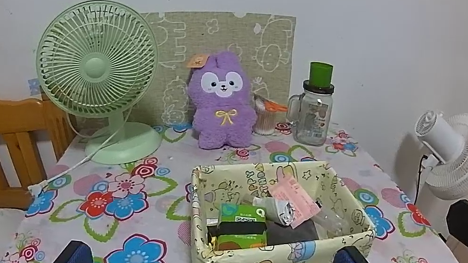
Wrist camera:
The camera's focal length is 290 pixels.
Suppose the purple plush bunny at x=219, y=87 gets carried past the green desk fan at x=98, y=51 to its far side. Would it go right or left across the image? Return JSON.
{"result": "left"}

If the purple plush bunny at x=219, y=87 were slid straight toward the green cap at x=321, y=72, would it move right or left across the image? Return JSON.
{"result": "right"}

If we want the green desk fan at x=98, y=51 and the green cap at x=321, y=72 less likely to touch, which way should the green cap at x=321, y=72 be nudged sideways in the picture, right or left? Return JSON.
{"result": "right"}

